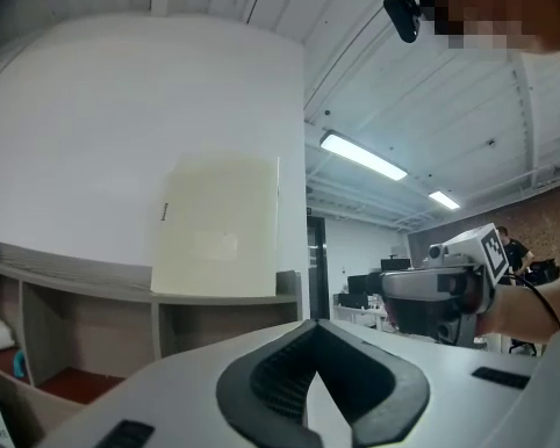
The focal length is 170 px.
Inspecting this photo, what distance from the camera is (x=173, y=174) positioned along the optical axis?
0.380 metres

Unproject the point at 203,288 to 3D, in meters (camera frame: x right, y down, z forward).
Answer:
(-0.145, 0.119, 0.314)

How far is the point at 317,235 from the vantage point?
4.005 metres

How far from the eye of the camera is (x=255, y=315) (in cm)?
41.2

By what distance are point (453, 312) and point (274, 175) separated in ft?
1.347

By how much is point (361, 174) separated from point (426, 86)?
1.628 metres

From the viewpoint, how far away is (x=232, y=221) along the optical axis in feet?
1.177

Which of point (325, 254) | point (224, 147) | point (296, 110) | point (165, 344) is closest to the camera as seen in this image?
point (165, 344)

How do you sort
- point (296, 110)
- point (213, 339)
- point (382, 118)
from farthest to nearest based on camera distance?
point (382, 118) → point (296, 110) → point (213, 339)

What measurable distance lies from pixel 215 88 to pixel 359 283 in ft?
10.713

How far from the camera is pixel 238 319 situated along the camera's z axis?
0.399 meters

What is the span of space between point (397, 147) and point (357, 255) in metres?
2.693

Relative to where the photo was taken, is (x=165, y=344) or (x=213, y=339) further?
(x=213, y=339)

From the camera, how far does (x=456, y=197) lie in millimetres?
2831

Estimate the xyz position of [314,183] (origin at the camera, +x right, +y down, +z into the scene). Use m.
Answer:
(0.552, -0.669, 2.817)

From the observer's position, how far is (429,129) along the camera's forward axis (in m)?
1.502

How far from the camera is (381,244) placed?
4.143 meters

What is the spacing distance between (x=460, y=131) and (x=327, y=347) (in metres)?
2.841

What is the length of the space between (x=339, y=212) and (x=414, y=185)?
165.5cm

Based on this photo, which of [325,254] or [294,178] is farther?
[325,254]

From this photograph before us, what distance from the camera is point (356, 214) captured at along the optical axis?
3.826m

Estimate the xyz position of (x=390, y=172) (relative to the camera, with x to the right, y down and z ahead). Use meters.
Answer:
(1.286, -0.633, 1.765)

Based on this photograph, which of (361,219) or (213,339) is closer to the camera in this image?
(213,339)
